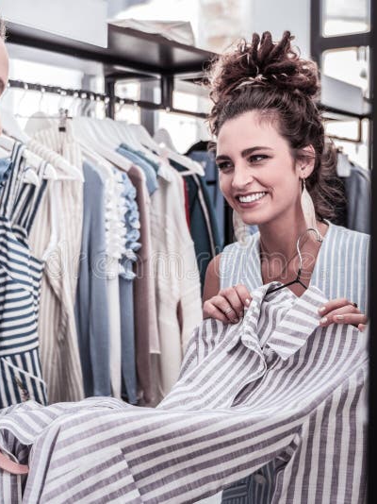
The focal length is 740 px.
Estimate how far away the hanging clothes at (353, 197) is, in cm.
329.1
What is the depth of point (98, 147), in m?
2.803
